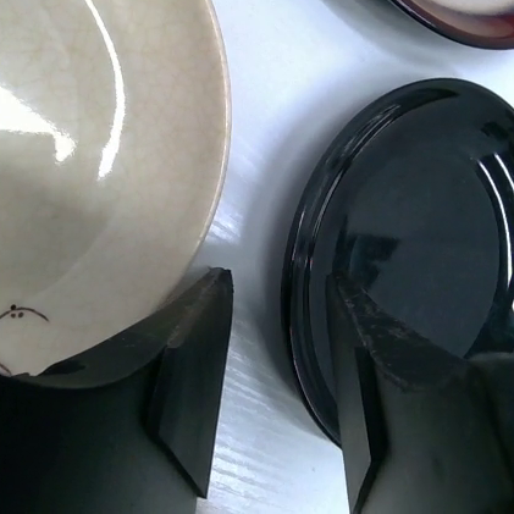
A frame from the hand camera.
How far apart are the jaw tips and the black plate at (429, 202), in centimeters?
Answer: Something like 7.5 centimeters.
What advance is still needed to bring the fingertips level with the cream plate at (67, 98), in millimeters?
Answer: 22 millimeters along the approach axis.
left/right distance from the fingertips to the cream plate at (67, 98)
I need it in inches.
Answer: Best guess: 2.1 inches left.
